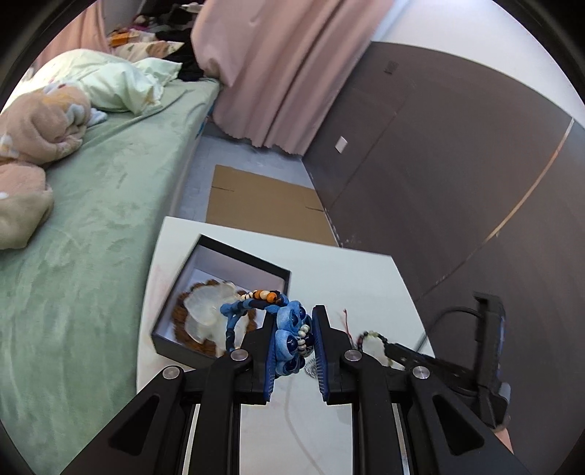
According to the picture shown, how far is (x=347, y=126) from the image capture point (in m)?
1.22

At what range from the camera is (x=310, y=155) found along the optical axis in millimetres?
1592

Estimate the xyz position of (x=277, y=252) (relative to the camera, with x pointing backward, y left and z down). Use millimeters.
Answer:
(-328, 25, -2)

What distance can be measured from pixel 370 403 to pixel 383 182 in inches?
40.46

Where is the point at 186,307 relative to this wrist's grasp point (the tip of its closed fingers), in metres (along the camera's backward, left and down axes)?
(-0.064, 0.103, 0.017)

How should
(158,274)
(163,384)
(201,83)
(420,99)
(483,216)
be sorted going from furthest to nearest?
(201,83)
(420,99)
(483,216)
(158,274)
(163,384)

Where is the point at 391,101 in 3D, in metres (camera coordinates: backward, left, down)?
(-0.882, -0.500, -0.784)

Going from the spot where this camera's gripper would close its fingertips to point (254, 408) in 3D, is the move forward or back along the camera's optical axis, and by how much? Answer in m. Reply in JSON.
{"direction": "forward", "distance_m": 0.047}

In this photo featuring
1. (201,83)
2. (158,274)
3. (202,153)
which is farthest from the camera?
(202,153)

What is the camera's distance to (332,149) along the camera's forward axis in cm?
133.7

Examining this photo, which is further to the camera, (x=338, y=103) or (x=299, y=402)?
(x=338, y=103)

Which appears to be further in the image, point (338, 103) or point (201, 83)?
point (338, 103)

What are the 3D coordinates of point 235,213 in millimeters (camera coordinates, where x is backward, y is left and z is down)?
(-1009, 272, -189)

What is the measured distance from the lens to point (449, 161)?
2.069 feet

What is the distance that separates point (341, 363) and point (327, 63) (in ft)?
5.32

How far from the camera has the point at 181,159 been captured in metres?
0.43

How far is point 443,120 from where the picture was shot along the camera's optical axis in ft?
2.07

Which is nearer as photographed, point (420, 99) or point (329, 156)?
point (420, 99)

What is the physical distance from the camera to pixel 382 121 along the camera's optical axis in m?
0.95

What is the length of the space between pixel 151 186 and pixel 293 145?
1.43 m

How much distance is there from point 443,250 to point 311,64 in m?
1.31

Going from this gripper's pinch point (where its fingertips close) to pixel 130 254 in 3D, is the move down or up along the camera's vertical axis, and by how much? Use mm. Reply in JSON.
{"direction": "up", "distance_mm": 35}

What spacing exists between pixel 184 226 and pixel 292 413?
0.27 m

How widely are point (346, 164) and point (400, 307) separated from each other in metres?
1.04

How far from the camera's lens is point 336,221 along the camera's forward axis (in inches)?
48.13

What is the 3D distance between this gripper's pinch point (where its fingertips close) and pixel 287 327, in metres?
0.03

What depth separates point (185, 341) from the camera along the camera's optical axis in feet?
0.58
